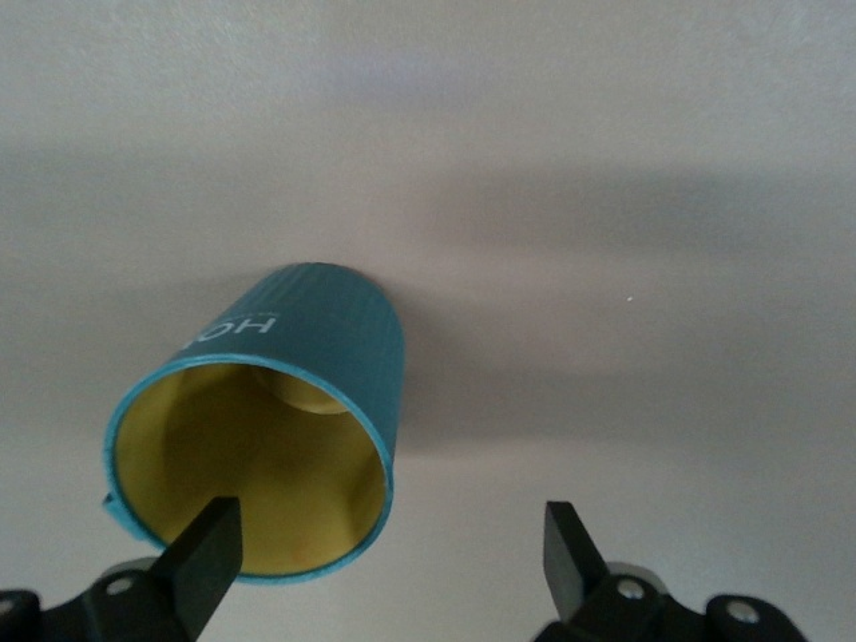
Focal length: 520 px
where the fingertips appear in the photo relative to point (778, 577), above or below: above
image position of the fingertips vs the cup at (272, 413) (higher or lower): lower
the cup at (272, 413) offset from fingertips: left: 2 inches, up: 0 inches, forward: 3 inches
